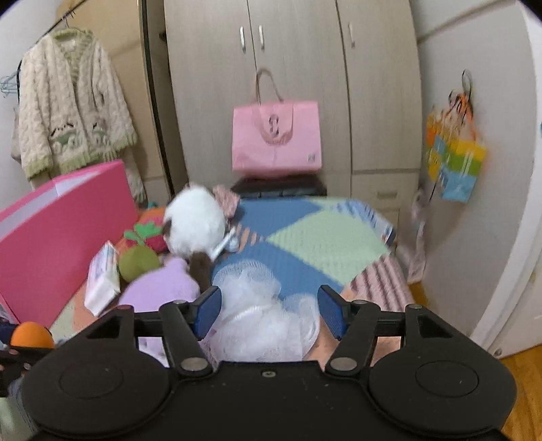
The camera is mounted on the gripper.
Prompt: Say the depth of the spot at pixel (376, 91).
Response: about 84 cm

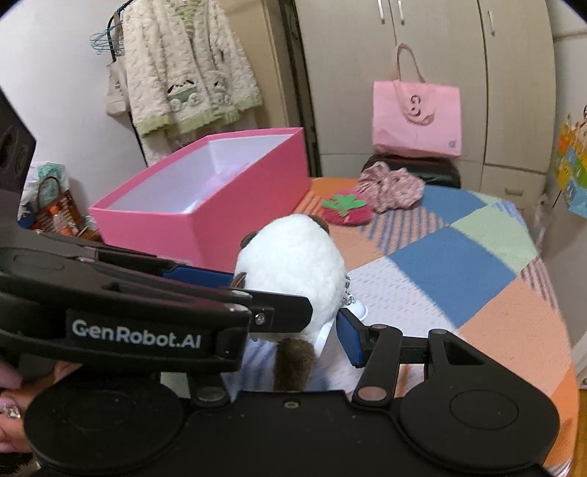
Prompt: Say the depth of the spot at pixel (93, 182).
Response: about 112 cm

